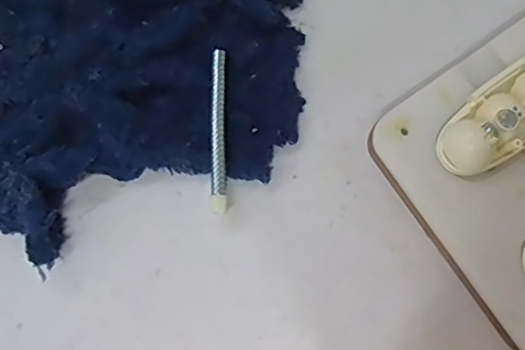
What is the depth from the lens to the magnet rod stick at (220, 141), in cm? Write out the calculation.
Opposite edges: (217, 49), (219, 212)
Actual size across the view ≈ 6.0 cm
Size in the image = √((219 - 217)² + (212 - 49)²) = 163 px
Focal length ≈ 570 px
Distance from the camera = focal length · actual size / size in the image = 570 · 6.0 / 163 = 21.0 cm
